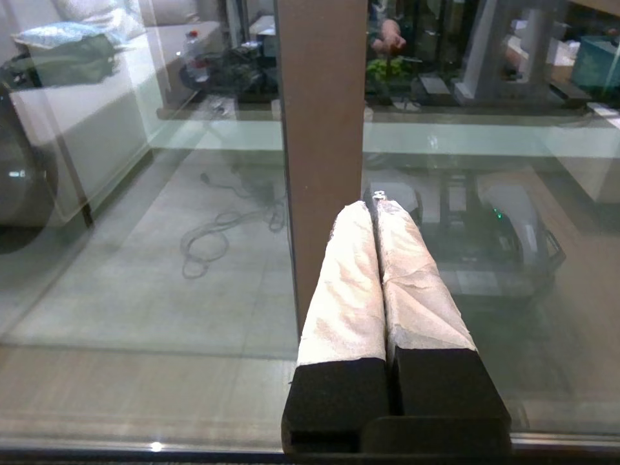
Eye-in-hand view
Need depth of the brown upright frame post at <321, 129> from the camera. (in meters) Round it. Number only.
0.40

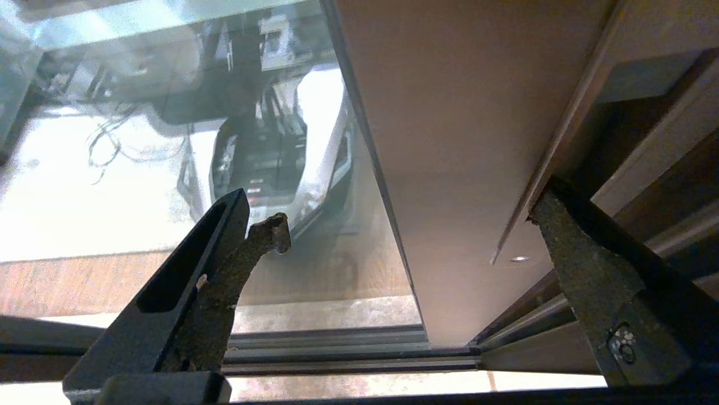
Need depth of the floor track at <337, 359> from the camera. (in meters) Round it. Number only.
1.10

